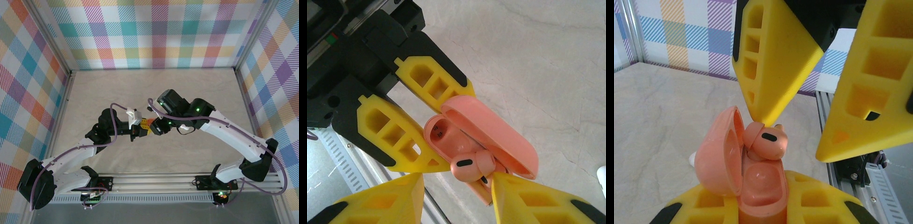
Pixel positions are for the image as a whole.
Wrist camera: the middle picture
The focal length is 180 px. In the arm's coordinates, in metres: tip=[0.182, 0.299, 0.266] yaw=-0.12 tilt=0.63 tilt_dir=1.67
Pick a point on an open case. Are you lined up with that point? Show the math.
Open case: at (494, 128)
Going straight down, the gripper lands at: (457, 181)
Gap right in the picture ≈ 0.020 m
Gap up in the picture ≈ 0.026 m
Picture right, in the arm's axes = (cos(yaw), sin(yaw)) = (cos(-0.12), sin(-0.12)) = (0.993, -0.120)
Picture up, in the arm's axes = (-sin(yaw), cos(yaw)) = (0.120, 0.993)
Move = gap right * picture right + gap up * picture up = 0.020 * (0.993, -0.120) + 0.026 * (0.120, 0.993) = (0.023, 0.023) m
New position = tip + move = (0.182, 0.299) + (0.023, 0.023) = (0.205, 0.322) m
Distance to move = sqrt(0.023^2 + 0.023^2) = 0.033 m
Lined up (within 0.02 m)? 0.033 >= 0.02, so no
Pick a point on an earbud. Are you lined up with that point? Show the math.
Earbud: at (470, 167)
Going straight down, the gripper lands at: (457, 181)
Gap right in the picture ≈ 0.008 m
Gap up in the picture ≈ 0.007 m
Picture right, in the arm's axes = (cos(yaw), sin(yaw)) = (cos(-0.12), sin(-0.12)) = (0.993, -0.120)
Picture up, in the arm's axes = (-sin(yaw), cos(yaw)) = (0.120, 0.993)
Move = gap right * picture right + gap up * picture up = 0.008 * (0.993, -0.120) + 0.007 * (0.120, 0.993) = (0.009, 0.006) m
New position = tip + move = (0.182, 0.299) + (0.009, 0.006) = (0.191, 0.305) m
Distance to move = sqrt(0.009^2 + 0.006^2) = 0.011 m
Lined up (within 0.02 m)? 0.011 < 0.02, so yes
